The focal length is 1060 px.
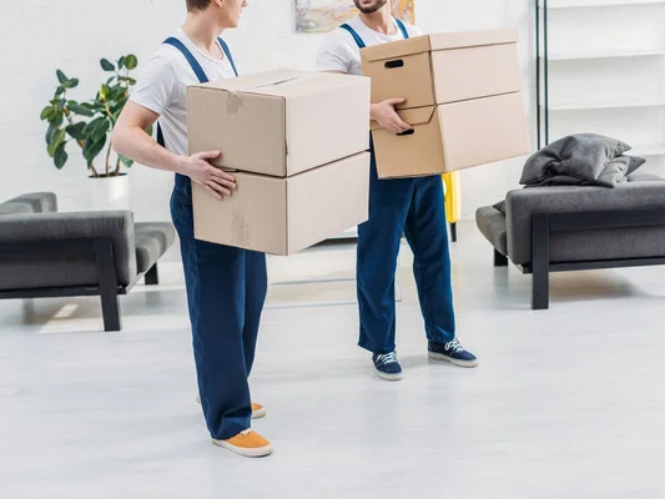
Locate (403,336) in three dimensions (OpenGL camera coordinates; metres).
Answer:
(0.28, -0.35, -4.22)

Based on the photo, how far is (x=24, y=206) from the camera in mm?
5021

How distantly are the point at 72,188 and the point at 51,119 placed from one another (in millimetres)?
766

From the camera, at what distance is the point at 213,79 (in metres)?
2.85

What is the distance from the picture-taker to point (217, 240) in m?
2.77

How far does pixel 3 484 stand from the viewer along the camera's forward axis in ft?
9.64

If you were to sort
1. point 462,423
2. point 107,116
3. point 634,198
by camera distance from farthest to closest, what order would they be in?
point 107,116 > point 634,198 > point 462,423

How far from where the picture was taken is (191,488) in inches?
113

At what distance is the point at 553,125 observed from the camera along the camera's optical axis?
6.70 m

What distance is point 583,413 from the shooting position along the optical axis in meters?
3.28

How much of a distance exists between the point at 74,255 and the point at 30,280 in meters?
0.22

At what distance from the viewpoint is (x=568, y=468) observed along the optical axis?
2881 mm

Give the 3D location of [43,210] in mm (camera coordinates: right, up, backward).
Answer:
(-1445, 196, -5286)

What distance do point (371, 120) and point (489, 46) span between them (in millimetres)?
445

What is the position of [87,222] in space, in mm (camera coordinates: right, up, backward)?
(-1011, 111, -4376)

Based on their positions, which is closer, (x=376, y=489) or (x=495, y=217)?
(x=376, y=489)

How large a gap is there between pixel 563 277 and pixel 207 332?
2.53 meters

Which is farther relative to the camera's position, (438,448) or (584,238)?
(584,238)

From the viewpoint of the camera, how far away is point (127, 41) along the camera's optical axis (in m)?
6.54

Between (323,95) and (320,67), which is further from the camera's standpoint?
(320,67)

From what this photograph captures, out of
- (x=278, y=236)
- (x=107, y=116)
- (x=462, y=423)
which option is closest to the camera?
(x=278, y=236)

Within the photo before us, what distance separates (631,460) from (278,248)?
3.80 feet

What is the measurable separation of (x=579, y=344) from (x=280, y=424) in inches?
51.1
